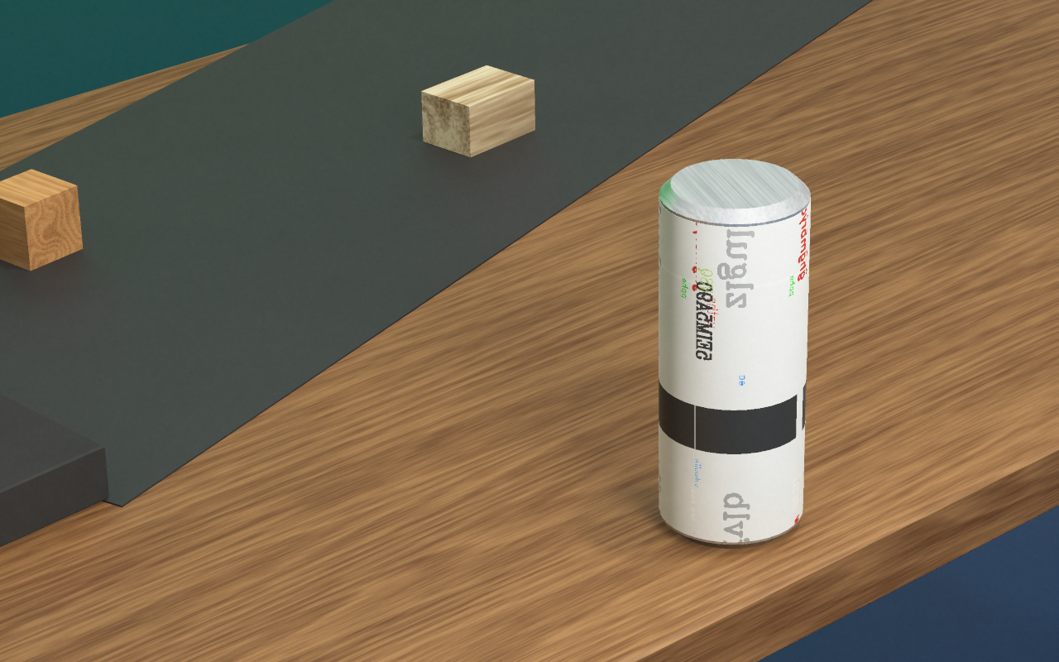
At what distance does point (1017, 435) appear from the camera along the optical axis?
1140 millimetres

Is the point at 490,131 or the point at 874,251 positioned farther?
the point at 490,131

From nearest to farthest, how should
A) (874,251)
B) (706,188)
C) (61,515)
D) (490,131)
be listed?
1. (706,188)
2. (61,515)
3. (874,251)
4. (490,131)

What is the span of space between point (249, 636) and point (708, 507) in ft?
0.561

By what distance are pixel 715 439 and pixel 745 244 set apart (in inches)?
3.02

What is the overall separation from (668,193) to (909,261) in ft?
0.951

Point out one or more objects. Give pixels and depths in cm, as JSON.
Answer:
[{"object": "block", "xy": [38, 219], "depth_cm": 128.9}]

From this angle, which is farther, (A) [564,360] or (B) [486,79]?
(B) [486,79]

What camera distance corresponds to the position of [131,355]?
1216 mm

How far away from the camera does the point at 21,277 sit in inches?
50.71

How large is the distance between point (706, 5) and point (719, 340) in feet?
1.956

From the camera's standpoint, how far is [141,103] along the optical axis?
4.843 ft

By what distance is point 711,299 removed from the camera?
1019 mm

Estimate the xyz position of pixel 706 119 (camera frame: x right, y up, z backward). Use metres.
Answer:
(0.087, 0.104, -1.444)

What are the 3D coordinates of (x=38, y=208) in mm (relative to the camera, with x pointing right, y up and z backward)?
(-215, 53, -1288)

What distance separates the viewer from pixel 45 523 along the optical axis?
1086 mm

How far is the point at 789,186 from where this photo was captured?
1024mm

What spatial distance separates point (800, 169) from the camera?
1385 mm
